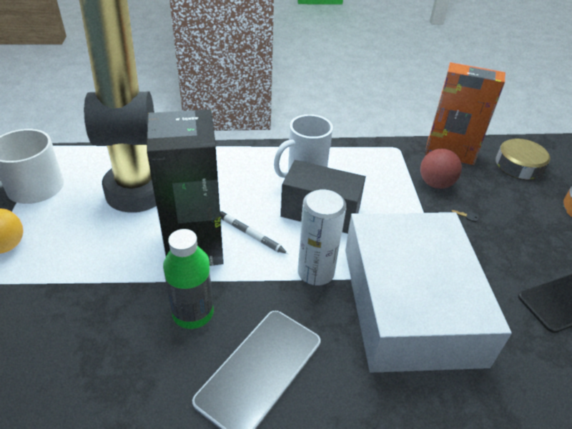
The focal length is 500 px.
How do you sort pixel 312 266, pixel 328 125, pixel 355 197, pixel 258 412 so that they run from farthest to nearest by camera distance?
pixel 328 125, pixel 355 197, pixel 312 266, pixel 258 412

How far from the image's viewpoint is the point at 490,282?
701 millimetres

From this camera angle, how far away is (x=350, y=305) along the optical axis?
66.1 centimetres

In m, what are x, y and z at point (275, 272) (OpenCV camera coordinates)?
(-0.015, 0.082, 0.697)

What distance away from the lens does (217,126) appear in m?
2.215

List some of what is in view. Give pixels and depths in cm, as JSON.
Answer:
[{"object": "mug", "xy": [304, 144], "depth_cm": 77.3}, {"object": "bottle", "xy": [188, 281], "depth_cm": 56.2}, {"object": "box", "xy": [422, 294], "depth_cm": 58.4}, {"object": "phone", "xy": [257, 373], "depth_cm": 57.4}]

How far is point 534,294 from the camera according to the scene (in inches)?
26.66

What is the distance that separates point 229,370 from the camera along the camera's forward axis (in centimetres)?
57.6

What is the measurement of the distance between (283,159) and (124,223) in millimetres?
300

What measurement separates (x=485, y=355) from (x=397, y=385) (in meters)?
0.109

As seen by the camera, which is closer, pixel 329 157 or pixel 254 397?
pixel 254 397

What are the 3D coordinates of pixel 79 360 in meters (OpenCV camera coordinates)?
(-0.244, 0.173, 0.586)

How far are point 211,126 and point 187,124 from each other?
3.0cm

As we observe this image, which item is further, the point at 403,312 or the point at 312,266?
the point at 312,266

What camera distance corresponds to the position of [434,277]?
1.982 feet

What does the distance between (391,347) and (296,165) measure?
32.7 centimetres

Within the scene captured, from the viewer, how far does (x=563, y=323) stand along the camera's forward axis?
25.36 inches

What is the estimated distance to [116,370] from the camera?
57.9 cm
